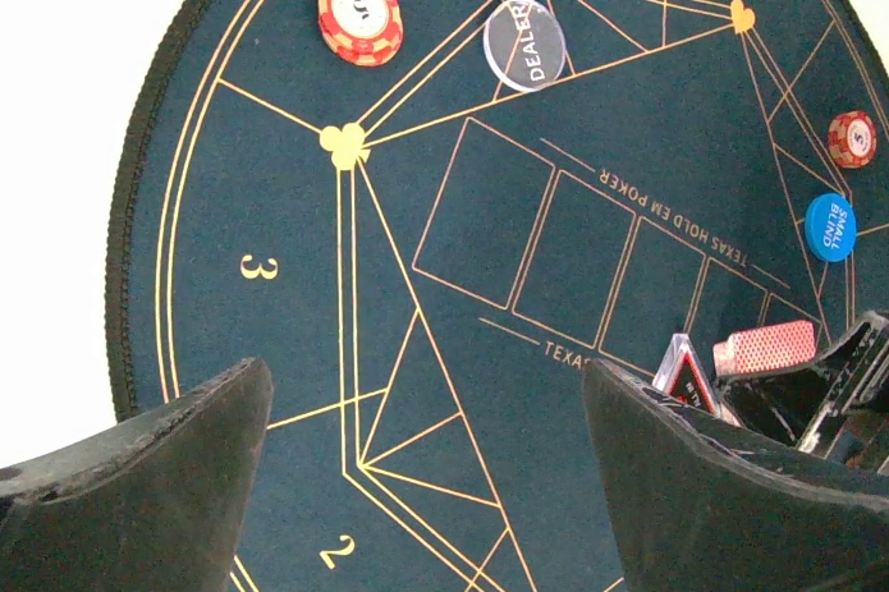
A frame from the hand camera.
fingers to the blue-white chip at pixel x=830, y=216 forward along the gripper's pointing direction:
0.221 metres.
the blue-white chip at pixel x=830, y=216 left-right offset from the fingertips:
Right 0.296 metres.
